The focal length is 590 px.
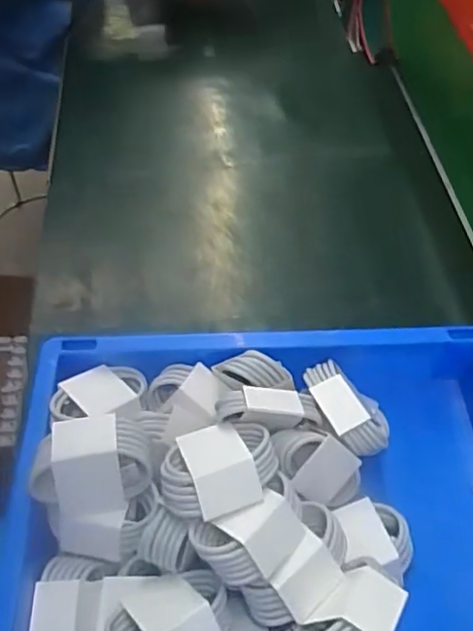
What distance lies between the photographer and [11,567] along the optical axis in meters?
0.324

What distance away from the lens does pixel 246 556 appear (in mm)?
317

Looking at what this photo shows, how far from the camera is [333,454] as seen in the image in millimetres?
364

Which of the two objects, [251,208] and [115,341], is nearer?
[115,341]

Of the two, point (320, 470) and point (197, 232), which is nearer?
point (320, 470)

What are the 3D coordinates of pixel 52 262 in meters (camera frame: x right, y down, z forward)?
(-0.289, -0.085, 0.930)

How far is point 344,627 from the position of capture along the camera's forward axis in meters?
0.304

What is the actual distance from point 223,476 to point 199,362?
9.1 cm

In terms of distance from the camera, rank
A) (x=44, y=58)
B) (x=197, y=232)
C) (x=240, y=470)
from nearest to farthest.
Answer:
(x=240, y=470) → (x=197, y=232) → (x=44, y=58)

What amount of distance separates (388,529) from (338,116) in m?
0.511

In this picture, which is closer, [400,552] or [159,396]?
[400,552]

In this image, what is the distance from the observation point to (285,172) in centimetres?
58.4

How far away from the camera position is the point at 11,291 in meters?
0.987

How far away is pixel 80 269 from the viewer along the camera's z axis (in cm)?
93.5

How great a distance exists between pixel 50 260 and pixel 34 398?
23.35 inches

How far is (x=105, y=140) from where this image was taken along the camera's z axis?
764 millimetres

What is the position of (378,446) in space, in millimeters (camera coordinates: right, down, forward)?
(89, 81, 375)

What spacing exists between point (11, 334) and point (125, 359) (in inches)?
29.56

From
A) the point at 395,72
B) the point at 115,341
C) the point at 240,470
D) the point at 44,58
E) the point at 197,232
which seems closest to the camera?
the point at 240,470

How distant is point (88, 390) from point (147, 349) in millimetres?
45

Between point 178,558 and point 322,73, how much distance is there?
0.580 m

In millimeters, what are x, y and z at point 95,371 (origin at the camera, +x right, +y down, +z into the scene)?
(-92, 36, 395)

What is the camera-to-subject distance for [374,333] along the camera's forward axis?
40.2 cm
